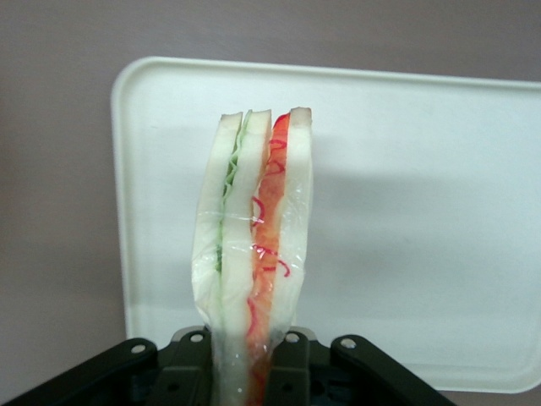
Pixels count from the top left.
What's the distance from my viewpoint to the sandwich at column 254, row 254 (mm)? 121 mm.
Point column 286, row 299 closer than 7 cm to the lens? Nope.
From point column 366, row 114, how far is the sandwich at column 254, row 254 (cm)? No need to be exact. 17 cm.
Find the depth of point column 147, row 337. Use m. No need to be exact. 0.29 m.
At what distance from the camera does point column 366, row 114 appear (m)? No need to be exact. 0.25 m.
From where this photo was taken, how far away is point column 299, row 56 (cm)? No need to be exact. 24 cm.
